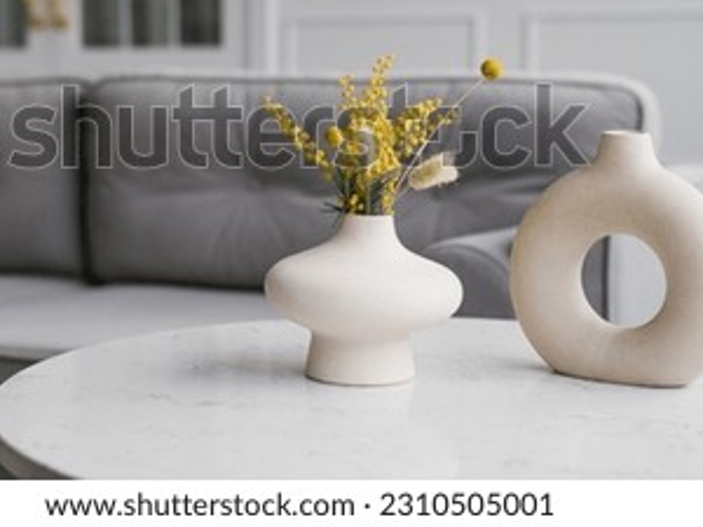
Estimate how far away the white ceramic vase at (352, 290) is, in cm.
121.1
